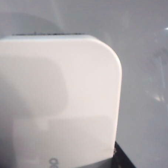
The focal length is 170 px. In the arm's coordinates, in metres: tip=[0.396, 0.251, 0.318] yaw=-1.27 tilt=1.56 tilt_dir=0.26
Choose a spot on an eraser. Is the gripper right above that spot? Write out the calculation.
Eraser: at (49, 97)
Going straight down, the gripper lands at: (57, 144)
Offset right in the picture ≈ -0.032 m
Offset up in the picture ≈ 0.001 m
Picture right, in the arm's axes = (cos(yaw), sin(yaw)) = (cos(-1.27), sin(-1.27)) = (0.296, -0.955)
Picture up, in the arm's axes = (-sin(yaw), cos(yaw)) = (0.955, 0.296)
Move = offset right · picture right + offset up · picture up = -0.032 · (0.296, -0.955) + 0.001 · (0.955, 0.296) = (-0.009, 0.031) m
Goal = tip + move = (0.396, 0.251) + (-0.009, 0.031) = (0.387, 0.282) m
Length of the move = √((-0.009)² + 0.031²) = 0.032 m
Lined up (within 0.02 m)? 0.032 ≥ 0.02, so no
